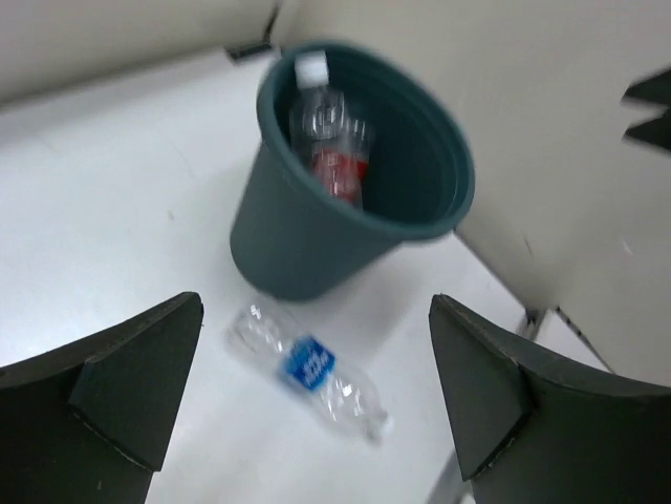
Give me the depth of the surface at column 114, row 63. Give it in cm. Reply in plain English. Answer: The distance between the lens and the surface at column 114, row 63 is 57.6cm.
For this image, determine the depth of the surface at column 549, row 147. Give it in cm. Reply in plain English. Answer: The distance between the camera and the surface at column 549, row 147 comes out to 64.2cm.
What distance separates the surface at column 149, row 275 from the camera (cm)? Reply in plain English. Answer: The estimated depth of the surface at column 149, row 275 from the camera is 47.5cm.
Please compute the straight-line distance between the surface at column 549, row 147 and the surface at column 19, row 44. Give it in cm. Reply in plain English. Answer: In the real scene, the surface at column 549, row 147 and the surface at column 19, row 44 are separated by 72.2cm, point to point.
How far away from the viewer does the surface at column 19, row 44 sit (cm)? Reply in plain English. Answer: Relative to the camera, the surface at column 19, row 44 sits at a depth of 45.6cm.
